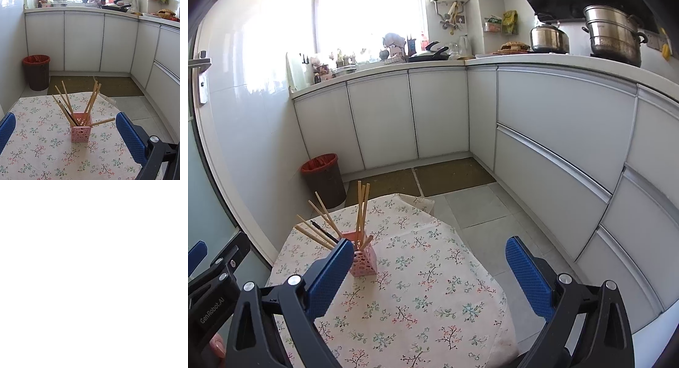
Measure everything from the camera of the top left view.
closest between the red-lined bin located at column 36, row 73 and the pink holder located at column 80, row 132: pink holder
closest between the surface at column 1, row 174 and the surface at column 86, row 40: surface at column 1, row 174
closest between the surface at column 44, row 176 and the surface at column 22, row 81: surface at column 44, row 176
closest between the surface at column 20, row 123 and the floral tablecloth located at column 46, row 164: floral tablecloth located at column 46, row 164
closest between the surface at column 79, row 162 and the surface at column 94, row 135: surface at column 79, row 162
